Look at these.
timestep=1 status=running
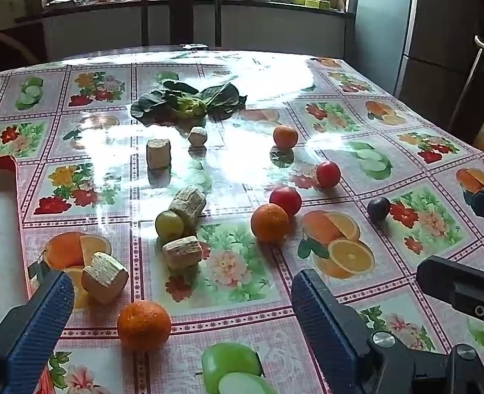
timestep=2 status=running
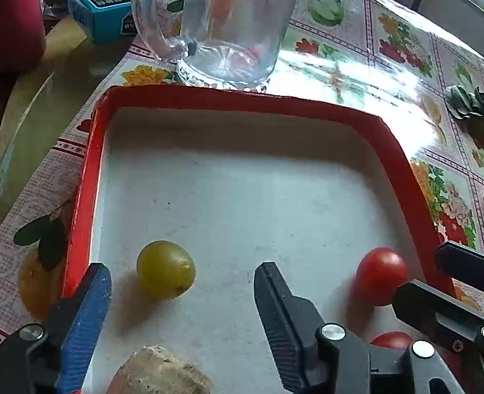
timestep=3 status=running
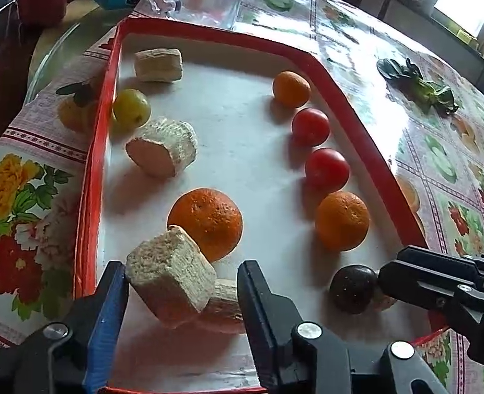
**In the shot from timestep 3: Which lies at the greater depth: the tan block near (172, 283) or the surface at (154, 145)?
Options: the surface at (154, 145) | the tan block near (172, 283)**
the surface at (154, 145)

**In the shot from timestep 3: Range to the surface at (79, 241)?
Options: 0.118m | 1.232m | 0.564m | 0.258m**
0.118m

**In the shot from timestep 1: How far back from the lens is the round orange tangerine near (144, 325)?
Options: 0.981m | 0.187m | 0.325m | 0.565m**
0.187m

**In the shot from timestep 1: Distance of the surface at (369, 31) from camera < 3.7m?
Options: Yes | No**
Yes

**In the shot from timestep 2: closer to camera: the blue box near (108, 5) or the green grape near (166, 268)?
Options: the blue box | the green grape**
the green grape

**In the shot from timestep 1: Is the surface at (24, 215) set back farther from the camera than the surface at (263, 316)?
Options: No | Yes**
Yes

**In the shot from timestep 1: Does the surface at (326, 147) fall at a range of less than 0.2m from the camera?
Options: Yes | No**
No

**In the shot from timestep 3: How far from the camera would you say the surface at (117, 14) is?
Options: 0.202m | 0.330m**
0.330m

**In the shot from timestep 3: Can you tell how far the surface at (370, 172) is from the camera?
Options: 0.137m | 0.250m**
0.250m

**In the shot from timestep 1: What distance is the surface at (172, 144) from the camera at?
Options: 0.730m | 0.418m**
0.418m

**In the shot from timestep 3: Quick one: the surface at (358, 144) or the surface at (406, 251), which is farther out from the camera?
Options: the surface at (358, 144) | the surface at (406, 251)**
the surface at (358, 144)

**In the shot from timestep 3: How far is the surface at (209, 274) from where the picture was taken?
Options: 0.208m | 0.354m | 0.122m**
0.122m

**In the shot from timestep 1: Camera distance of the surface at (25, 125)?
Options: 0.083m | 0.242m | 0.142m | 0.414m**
0.414m

